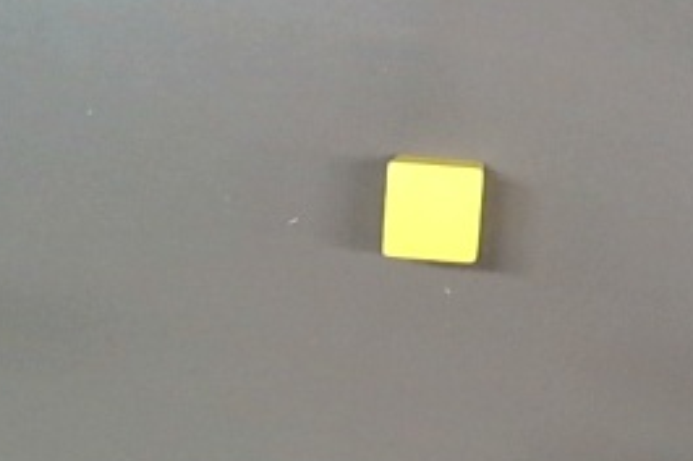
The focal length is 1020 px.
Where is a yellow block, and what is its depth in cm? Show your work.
Position in the image: (435, 195)
Opposite edges: (429, 261), (437, 159)
Apparent size = sqrt((437 - 429)^2 + (261 - 159)^2) = 102 px
Actual size ≈ 5.3 cm
Depth = focal length * actual size / apparent size = 1020 * 5.3 / 102 = 53.0 cm
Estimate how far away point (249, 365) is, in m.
0.586
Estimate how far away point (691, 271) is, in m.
0.569
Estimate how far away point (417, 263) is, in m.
0.575
